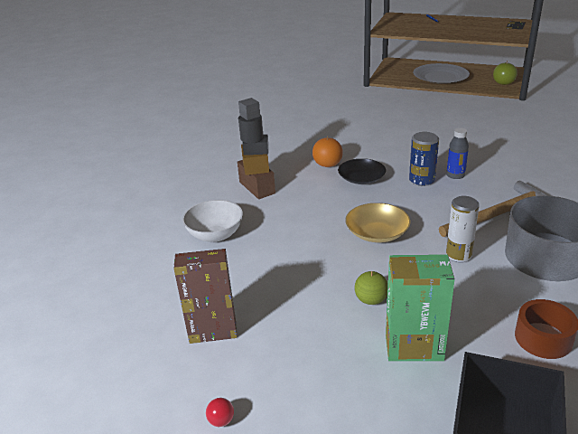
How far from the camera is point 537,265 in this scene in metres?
1.133

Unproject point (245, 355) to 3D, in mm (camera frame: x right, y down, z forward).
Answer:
(-76, 241, 1026)

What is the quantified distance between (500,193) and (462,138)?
0.529ft

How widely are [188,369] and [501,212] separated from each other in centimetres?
77.6

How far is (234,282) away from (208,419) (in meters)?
0.348

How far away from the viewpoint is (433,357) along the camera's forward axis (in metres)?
0.983

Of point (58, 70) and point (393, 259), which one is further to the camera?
point (58, 70)

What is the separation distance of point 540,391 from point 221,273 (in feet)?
1.742

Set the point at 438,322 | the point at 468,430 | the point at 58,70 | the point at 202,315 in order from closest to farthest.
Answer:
the point at 468,430 < the point at 438,322 < the point at 202,315 < the point at 58,70

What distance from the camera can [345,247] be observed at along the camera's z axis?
1.271 metres

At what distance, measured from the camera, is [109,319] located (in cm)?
112.3

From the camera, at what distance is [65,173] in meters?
1.623

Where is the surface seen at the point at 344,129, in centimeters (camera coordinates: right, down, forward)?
(16.7, -26.1, 176.0)

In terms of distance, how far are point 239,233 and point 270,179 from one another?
181 millimetres

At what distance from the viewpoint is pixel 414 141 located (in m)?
1.413

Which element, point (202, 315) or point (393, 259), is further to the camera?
point (202, 315)

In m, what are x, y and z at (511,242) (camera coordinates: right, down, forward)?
(0.449, 0.052, 1.173)

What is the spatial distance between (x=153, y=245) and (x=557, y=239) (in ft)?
2.884

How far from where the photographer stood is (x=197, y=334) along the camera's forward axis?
104.7 centimetres

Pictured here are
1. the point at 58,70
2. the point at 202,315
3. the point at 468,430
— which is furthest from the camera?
the point at 58,70

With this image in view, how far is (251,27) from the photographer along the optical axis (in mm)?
2715

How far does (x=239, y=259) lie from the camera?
1257 millimetres

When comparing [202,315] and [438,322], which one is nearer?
[438,322]
